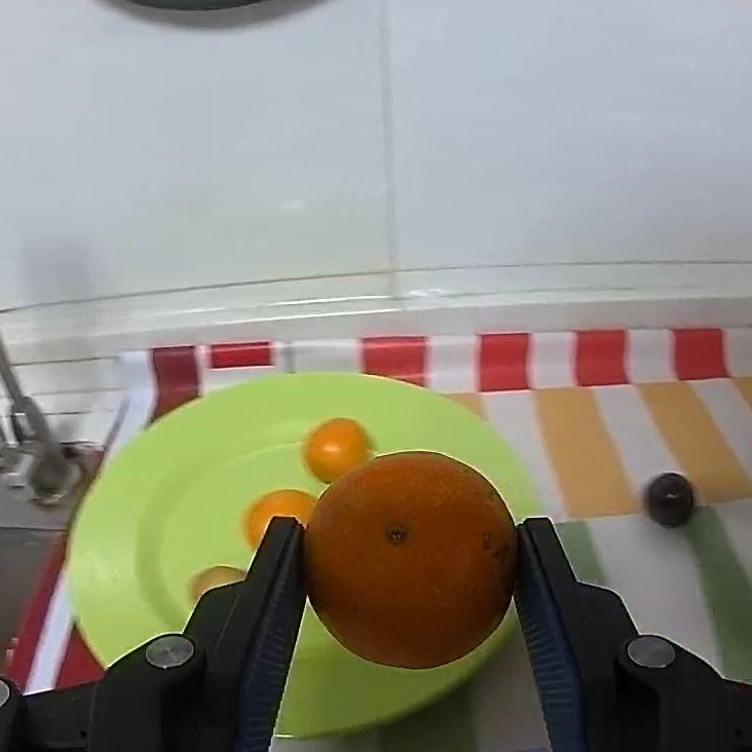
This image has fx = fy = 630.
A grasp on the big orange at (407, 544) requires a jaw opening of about 38 mm.
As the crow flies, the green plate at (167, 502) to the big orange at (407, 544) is 233 mm.
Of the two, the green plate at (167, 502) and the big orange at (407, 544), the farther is the green plate.
